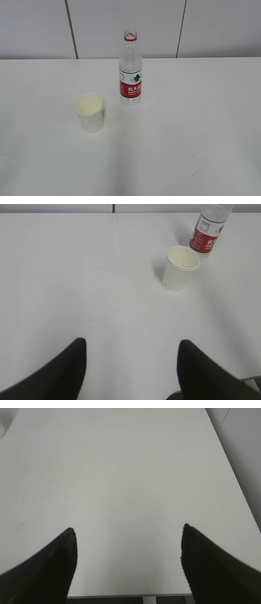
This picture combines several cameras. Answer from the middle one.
(1) As viewed from the wrist camera, by how much is the bottle @ 208,228 above or below the gripper's line?
Solution: Up: 4.8 centimeters.
(2) Would the cup @ 180,267 remain out ahead of the end effector after it moves 20 centimeters forward? Reply YES or NO.
Solution: YES.
(3) L/R offset to the cup @ 180,267 from the tips?
Solution: Right: 9.7 centimeters.
(4) In which lateral direction, left or right, does the bottle @ 208,228 sit relative to the gripper?
Solution: Right.
(5) Along the gripper's pointing direction, how far is the fingertip plane from the bottle @ 208,228?
Solution: 39.9 centimeters.
